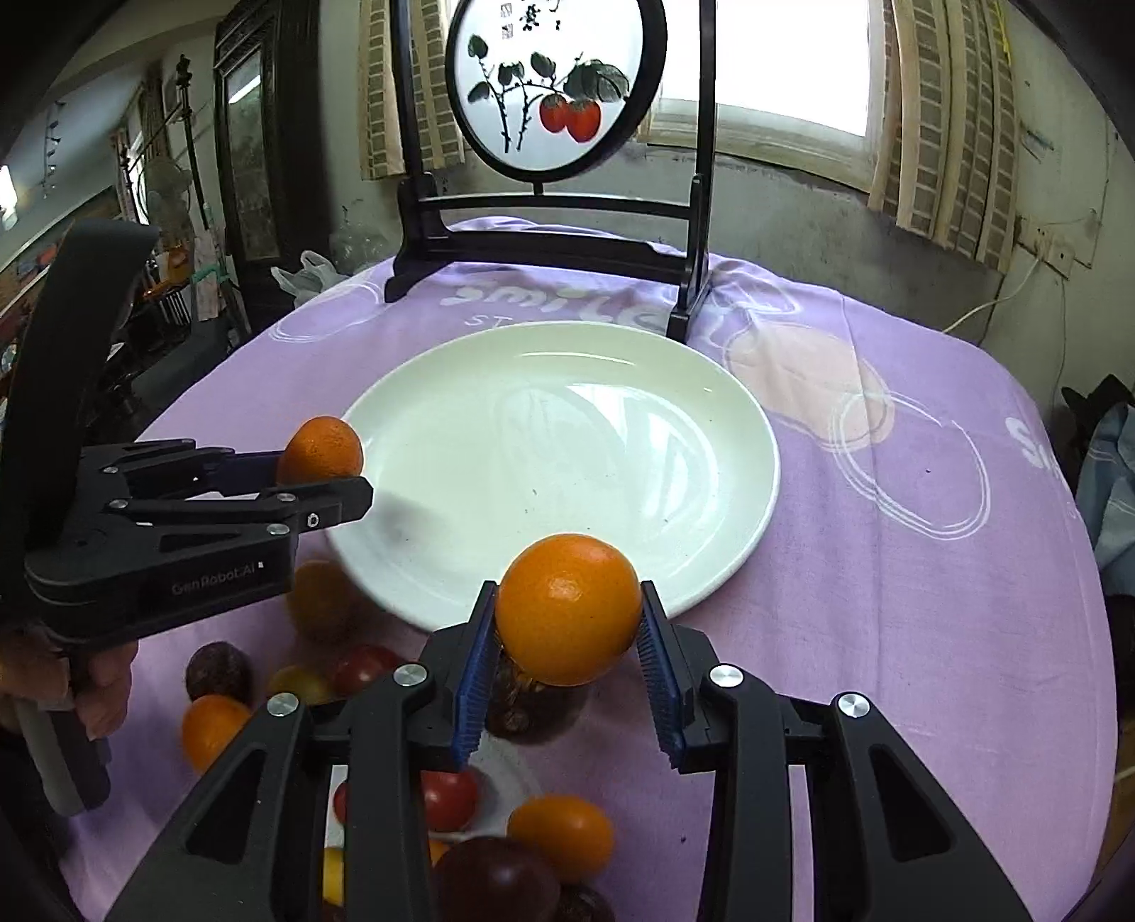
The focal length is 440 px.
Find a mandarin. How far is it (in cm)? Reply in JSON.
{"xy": [569, 600], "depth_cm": 9.1}
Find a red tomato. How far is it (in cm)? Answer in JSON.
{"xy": [451, 795], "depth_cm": 12.2}
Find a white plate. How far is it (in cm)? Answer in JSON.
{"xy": [502, 440], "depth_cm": 26.8}
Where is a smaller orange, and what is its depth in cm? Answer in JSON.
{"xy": [325, 450], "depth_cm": 16.2}
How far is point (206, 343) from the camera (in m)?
1.29
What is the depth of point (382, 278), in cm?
49.1
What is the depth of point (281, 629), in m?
0.18
